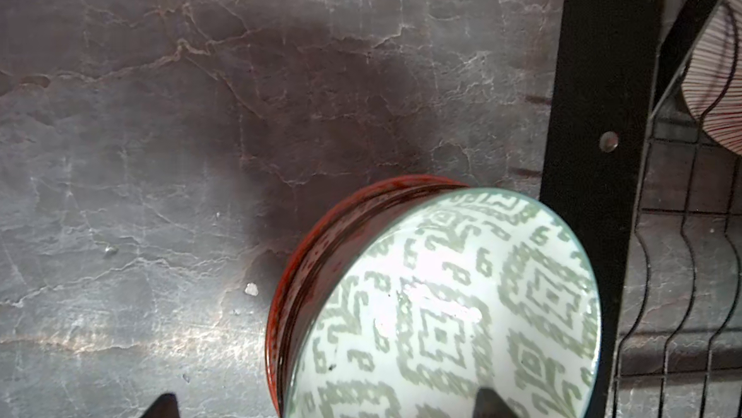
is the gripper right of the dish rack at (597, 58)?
No

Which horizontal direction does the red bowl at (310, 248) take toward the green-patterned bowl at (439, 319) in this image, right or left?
right

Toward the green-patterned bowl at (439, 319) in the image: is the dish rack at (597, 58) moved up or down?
down

